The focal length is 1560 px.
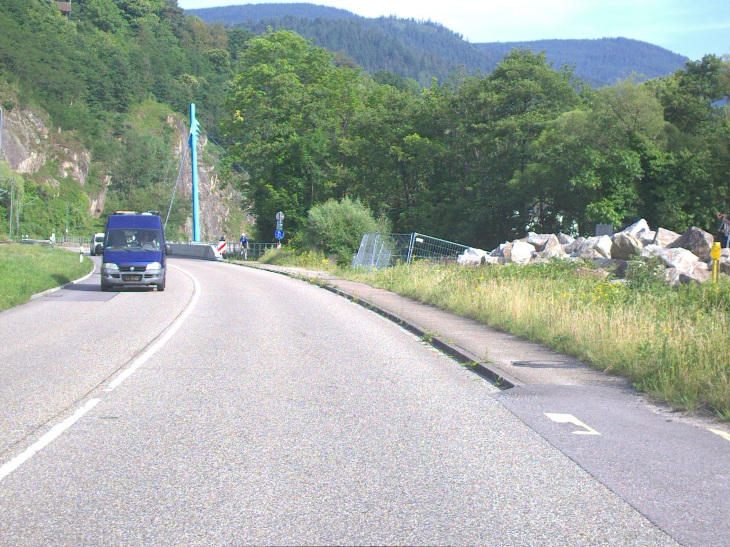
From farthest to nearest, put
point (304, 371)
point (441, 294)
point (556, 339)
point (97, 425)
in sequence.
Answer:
point (441, 294) > point (556, 339) > point (304, 371) > point (97, 425)

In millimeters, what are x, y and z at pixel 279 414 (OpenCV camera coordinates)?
(-781, 1285, 14376)

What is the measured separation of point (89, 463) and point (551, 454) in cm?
341

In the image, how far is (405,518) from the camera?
8.89m

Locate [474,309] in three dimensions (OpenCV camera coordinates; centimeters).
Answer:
(221, 73, 3154)

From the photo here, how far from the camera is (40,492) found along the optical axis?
972 centimetres

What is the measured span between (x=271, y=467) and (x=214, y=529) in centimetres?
253

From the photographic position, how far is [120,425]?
13.3 meters

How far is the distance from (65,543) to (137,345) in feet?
50.9

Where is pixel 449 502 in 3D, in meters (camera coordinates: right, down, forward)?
(0.52, 1.39, 9.55)

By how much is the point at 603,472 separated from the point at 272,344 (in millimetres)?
13503

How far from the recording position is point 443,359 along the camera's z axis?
2108 centimetres

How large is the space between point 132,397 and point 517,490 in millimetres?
6752

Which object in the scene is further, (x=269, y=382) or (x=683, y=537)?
(x=269, y=382)

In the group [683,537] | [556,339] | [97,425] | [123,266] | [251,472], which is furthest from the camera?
[123,266]

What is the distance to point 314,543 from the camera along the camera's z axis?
317 inches

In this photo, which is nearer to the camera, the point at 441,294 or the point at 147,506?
the point at 147,506

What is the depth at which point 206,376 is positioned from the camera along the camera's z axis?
18.3m

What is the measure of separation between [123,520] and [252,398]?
6.92 meters

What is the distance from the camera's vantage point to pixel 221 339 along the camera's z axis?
25082 mm

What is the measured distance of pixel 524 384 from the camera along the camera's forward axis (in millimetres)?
16416

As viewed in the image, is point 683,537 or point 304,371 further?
point 304,371

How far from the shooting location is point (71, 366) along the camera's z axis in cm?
1963
